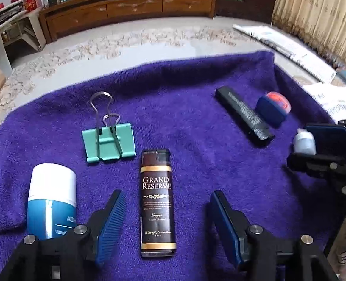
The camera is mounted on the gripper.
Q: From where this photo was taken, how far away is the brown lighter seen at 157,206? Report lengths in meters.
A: 0.113 m
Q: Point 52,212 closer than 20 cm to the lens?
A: yes
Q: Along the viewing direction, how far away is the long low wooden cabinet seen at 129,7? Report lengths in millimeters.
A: 1399 mm
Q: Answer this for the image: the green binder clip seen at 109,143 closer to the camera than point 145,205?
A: no
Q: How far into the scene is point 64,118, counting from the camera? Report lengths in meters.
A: 0.156 m
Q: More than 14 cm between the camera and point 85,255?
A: no
